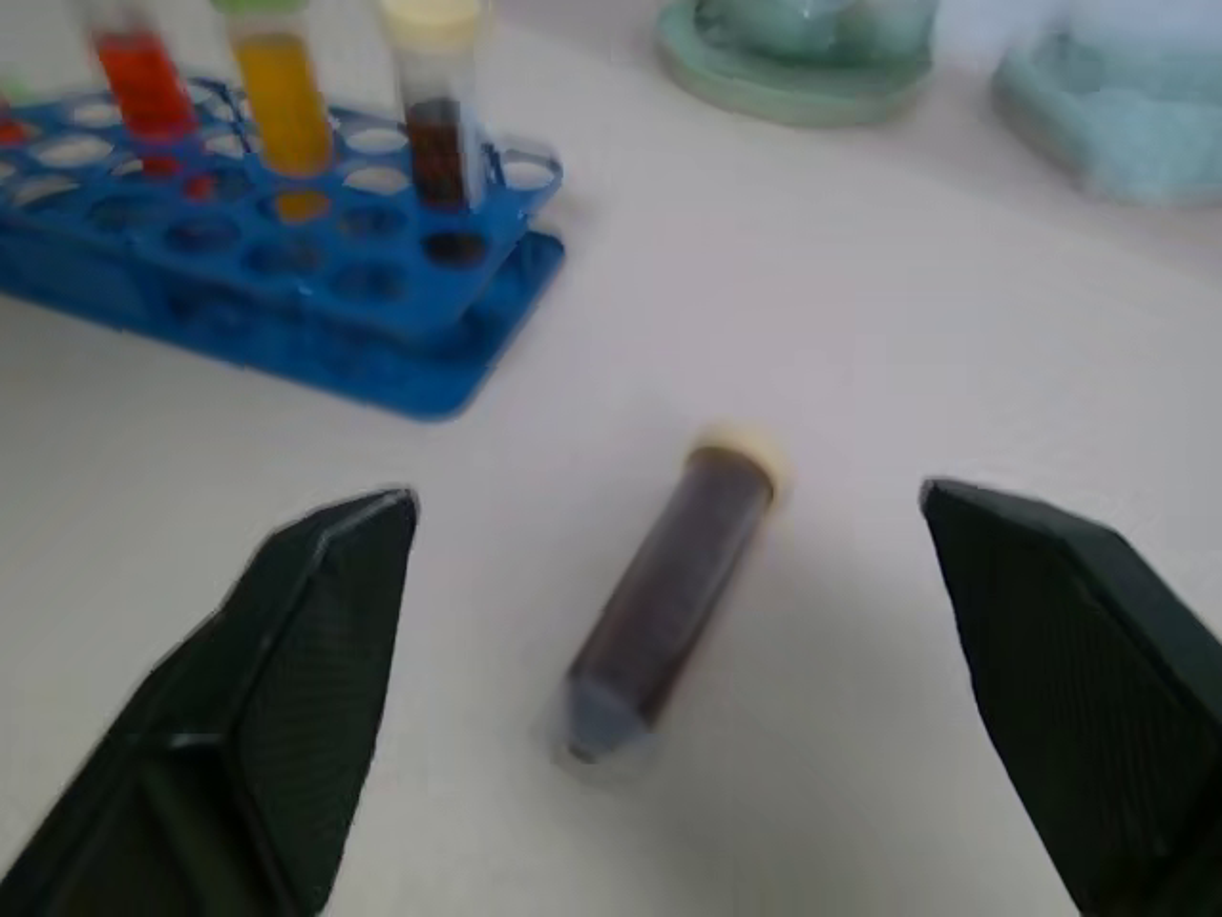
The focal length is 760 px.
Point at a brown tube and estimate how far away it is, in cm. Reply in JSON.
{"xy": [667, 591], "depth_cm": 20.2}
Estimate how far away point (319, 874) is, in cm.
6.9
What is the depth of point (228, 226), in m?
0.285
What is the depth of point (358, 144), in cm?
33.3
